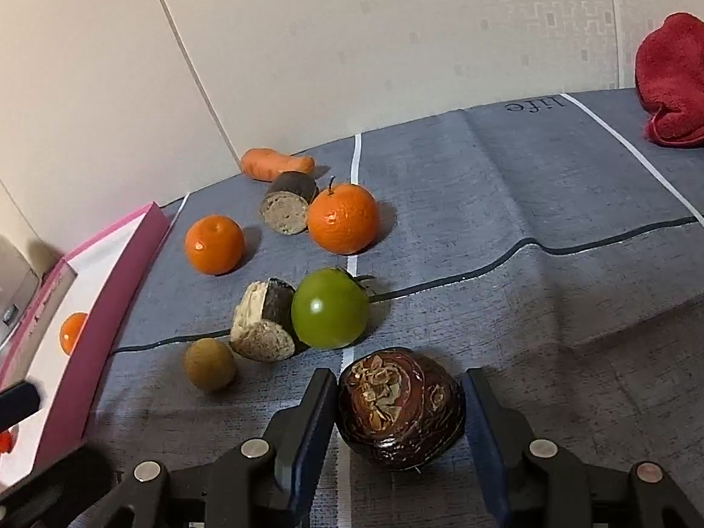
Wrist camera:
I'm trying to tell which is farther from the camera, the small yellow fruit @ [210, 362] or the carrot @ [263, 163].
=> carrot
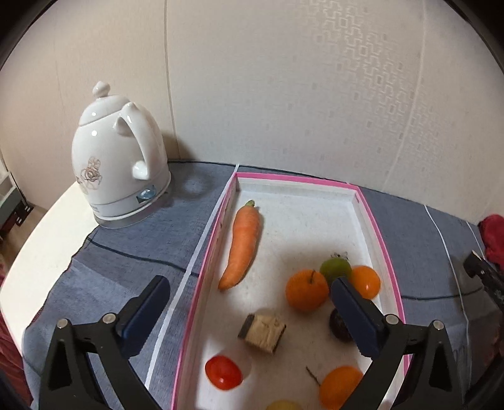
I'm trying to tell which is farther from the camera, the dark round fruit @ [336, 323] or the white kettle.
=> white kettle
